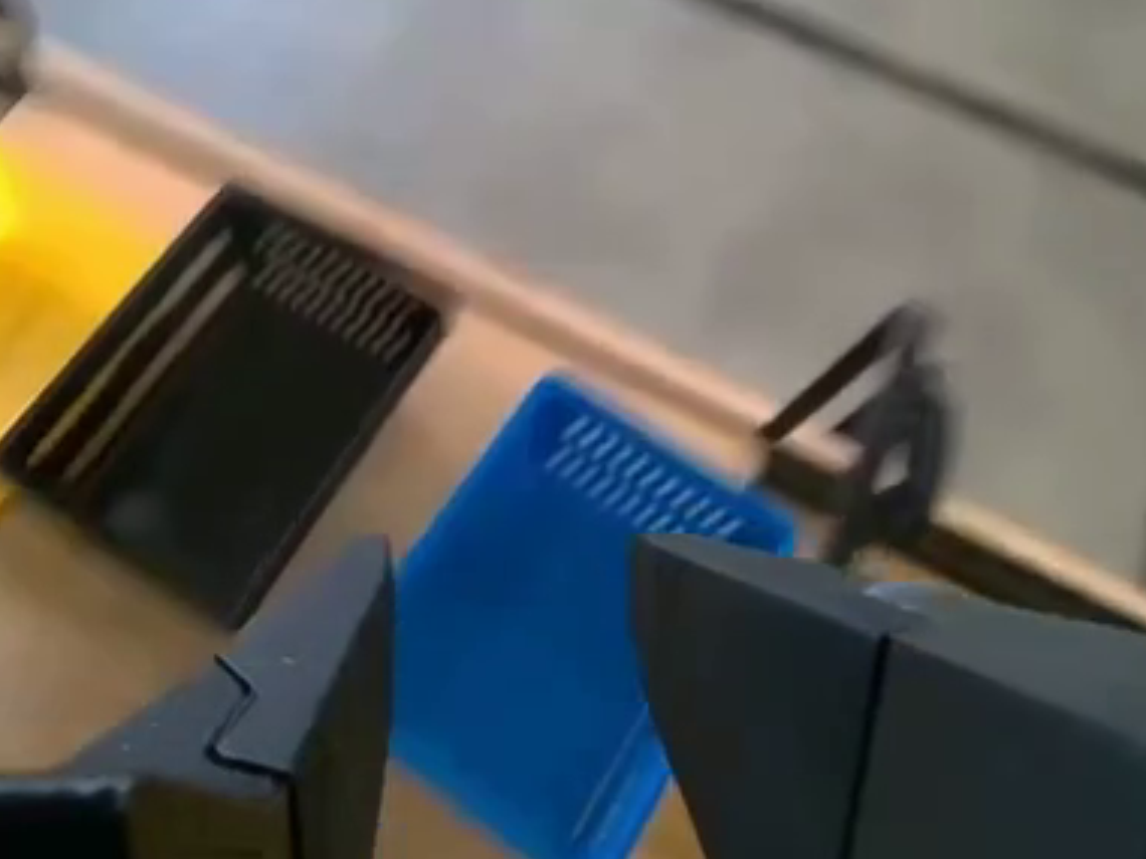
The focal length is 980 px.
For the blue basket located at (523,730) to get to the black basket located at (188,441), it must be dragged across the image to the left.
Toward the black basket located at (188,441), the blue basket located at (523,730) must move in the image in this vertical direction: up.
